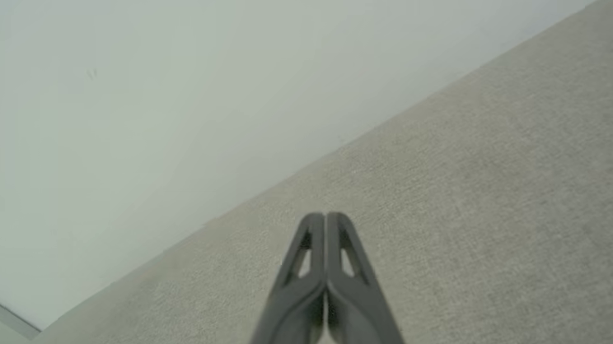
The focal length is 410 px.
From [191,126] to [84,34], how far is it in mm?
210

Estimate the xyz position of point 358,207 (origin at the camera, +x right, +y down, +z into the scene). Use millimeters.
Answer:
(44, 31, 346)

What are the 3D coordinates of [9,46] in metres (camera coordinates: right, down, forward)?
(-0.483, -0.204, 0.676)

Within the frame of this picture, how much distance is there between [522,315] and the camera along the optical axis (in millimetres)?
193

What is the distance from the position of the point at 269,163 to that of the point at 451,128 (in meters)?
0.42

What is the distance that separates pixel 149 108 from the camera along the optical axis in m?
0.70

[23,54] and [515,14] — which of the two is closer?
[515,14]

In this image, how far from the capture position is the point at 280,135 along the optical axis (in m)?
0.70

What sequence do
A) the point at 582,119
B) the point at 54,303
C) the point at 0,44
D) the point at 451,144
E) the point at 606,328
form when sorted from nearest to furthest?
the point at 606,328 → the point at 582,119 → the point at 451,144 → the point at 0,44 → the point at 54,303

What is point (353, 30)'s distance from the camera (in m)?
0.61

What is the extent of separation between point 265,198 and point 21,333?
0.94 metres

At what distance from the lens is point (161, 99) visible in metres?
0.69

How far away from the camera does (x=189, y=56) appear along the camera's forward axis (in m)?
0.66

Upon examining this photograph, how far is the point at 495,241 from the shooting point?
9.21 inches

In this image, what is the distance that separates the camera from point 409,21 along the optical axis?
60.1 cm

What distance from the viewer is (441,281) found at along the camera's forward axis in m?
0.23

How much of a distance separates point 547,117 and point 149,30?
571 millimetres

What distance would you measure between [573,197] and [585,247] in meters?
0.04

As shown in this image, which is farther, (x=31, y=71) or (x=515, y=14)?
(x=31, y=71)

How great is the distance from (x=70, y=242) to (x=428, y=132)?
2.689 feet

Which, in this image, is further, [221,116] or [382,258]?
[221,116]

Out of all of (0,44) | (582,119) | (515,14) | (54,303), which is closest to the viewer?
(582,119)

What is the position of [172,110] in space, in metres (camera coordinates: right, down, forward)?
(-0.227, -0.103, 0.702)
